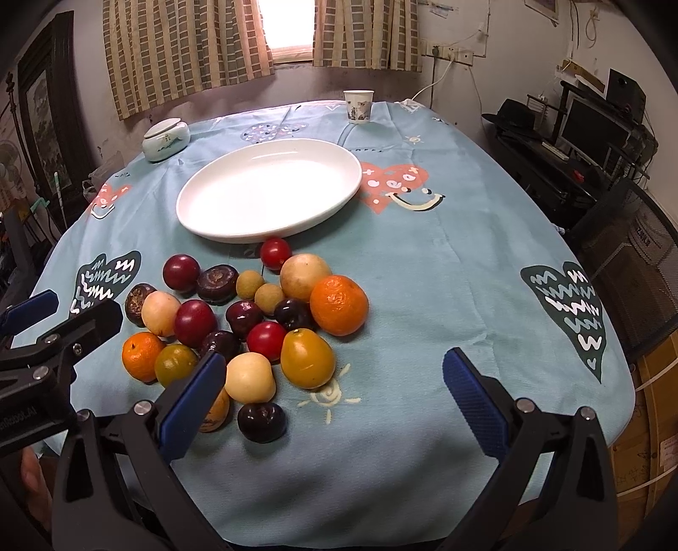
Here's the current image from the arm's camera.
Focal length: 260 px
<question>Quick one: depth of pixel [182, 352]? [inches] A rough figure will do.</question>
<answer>~7 in</answer>
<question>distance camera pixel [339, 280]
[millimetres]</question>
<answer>~198 mm</answer>
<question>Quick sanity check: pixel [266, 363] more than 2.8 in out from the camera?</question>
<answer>yes</answer>
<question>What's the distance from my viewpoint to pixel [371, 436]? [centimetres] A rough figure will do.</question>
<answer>~15 cm</answer>
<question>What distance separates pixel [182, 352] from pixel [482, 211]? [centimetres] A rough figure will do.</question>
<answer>~37 cm</answer>
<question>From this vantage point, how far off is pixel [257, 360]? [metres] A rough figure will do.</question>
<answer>~0.17 m</answer>
